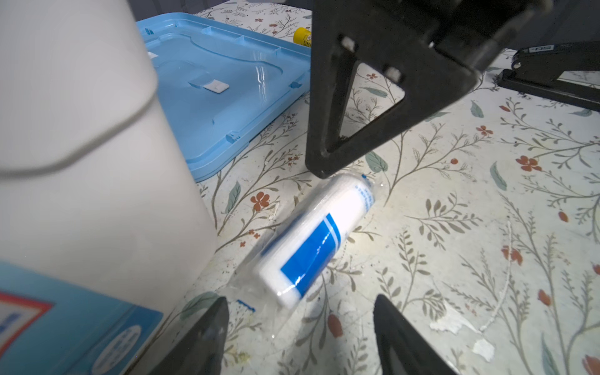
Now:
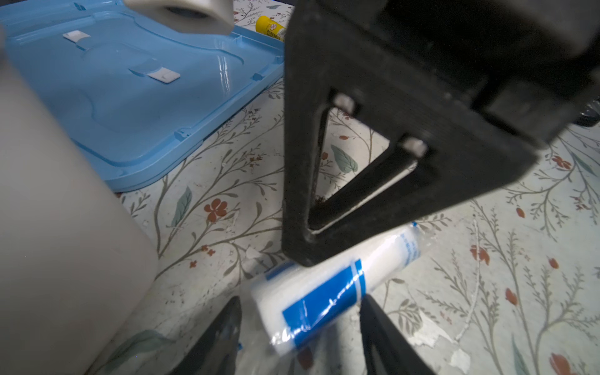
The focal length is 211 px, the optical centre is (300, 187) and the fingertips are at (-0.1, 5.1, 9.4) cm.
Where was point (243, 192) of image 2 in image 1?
[283, 187]
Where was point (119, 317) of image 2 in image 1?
[188, 280]
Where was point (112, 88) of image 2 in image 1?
[176, 98]
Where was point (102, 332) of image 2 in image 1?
[176, 290]
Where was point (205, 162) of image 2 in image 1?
[251, 160]
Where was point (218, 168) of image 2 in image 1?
[262, 166]
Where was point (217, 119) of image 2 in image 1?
[261, 123]
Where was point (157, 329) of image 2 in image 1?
[216, 291]
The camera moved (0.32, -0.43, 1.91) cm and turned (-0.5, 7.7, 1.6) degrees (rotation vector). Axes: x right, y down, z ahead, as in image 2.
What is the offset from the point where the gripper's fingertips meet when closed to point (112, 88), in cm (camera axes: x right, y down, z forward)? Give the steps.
In image 1: (176, 98)
Lens distortion: small
Without the rotation = (176, 98) rotated by (0.5, -7.7, -1.6) degrees = (131, 91)
Parallax in x = 131 - 112 = 19 px
Pixels from centre = 131 - 300 = -169 px
Depth = (focal length * move right - pixels from centre * move ahead) / parallax = (211 * 0.32 - (-169) * 1.91) / 19 = (67.52 - (-322.79)) / 19 = 390.31 / 19 = 20.5 cm
Right of the camera ~ -18.3 cm
Down from the camera ~ -9.0 cm
Offset = (right, down, depth) - fingertips = (-18.3, -9.0, 20.5) - (-0.1, 5.1, 9.4) = (-18.2, -14.1, 11.1) cm
Would closing now pinch that exact spot? no
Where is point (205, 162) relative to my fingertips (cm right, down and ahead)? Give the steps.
In image 1: (251, 160)
Lens distortion: small
Without the rotation = (251, 160) rotated by (0.5, -7.7, -1.6) degrees = (219, 159)
Parallax in x = 219 - 205 = 14 px
Pixels from centre = 219 - 300 = -81 px
Depth = (focal length * move right - pixels from centre * move ahead) / parallax = (211 * 0.32 - (-81) * 1.91) / 14 = (67.52 - (-154.71)) / 14 = 222.23 / 14 = 15.9 cm
Right of the camera = (x - centre x) * depth / focal length = (205 - 300) * 15.9 / 211 = -7.2 cm
Down from the camera = (y - centre y) * depth / focal length = (162 - 187) * 15.9 / 211 = -1.9 cm
Offset = (right, down, depth) - fingertips = (-7.2, -1.9, 15.9) - (-0.1, 5.1, 9.4) = (-7.1, -7.0, 6.5) cm
Would closing now pinch that exact spot? no
